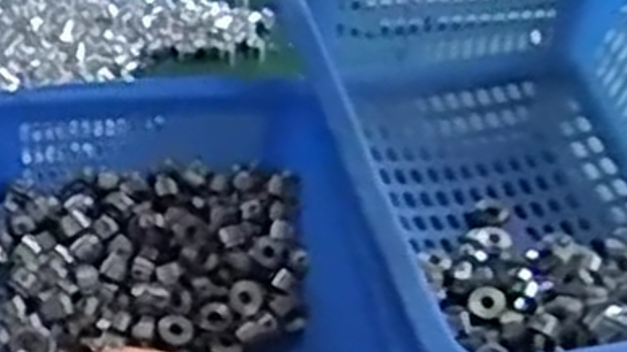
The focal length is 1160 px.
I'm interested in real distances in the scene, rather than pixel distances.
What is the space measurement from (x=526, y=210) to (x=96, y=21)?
0.345 metres

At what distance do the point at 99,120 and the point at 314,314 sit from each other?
166 millimetres

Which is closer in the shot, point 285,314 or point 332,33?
point 285,314

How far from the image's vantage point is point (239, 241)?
659 mm

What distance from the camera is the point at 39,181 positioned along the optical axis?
0.669 m

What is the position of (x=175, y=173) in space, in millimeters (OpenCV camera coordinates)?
(-81, -1, 676)

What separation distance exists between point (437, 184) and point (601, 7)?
6.52 inches

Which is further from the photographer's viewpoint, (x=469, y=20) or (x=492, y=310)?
(x=469, y=20)

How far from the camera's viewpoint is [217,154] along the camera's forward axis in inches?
27.04

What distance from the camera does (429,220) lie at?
2.407 ft

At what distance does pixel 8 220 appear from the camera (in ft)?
2.056

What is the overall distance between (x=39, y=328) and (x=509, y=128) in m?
0.361

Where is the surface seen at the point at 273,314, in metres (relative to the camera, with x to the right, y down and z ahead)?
(-0.022, 0.077, 0.643)

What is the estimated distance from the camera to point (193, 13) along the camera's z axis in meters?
0.886

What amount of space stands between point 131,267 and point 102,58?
239 millimetres

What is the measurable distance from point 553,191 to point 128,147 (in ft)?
0.903

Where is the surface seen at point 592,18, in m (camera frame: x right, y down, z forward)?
(0.188, -0.106, 0.795)

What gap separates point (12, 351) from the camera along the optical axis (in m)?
0.567

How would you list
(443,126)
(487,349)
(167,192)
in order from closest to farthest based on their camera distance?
(487,349)
(167,192)
(443,126)

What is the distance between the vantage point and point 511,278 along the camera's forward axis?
2.095ft

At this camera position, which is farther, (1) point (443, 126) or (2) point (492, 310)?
(1) point (443, 126)

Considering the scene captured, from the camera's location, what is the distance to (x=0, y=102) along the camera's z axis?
64.9 centimetres

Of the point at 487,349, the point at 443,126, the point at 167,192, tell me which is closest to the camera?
the point at 487,349
